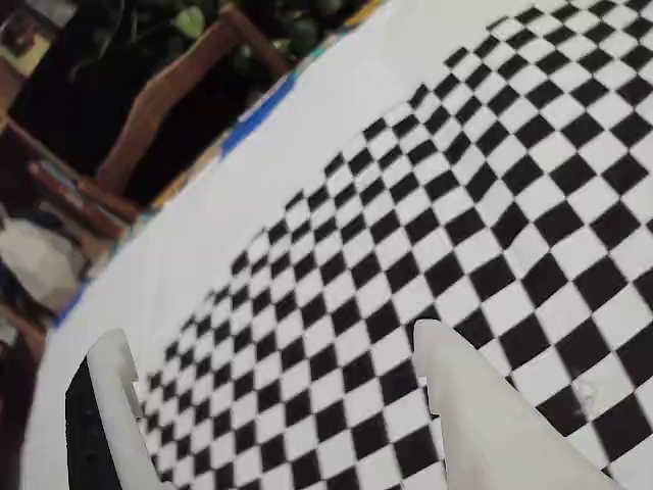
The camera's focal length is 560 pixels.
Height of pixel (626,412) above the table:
0 mm
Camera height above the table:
187 mm
